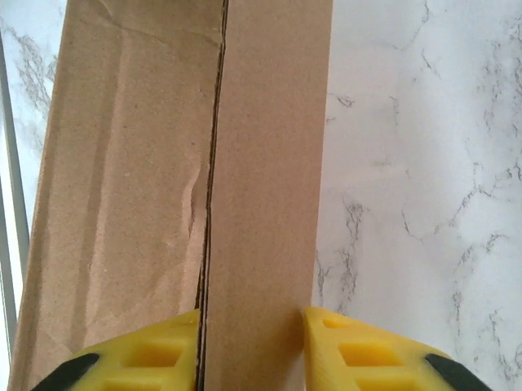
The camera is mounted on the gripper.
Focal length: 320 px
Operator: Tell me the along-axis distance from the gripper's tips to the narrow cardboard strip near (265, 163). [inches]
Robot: 0.4 inches
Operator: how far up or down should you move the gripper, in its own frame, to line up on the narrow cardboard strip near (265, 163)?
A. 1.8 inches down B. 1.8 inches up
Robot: B
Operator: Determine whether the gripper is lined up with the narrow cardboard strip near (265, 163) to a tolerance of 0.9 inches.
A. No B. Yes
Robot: A
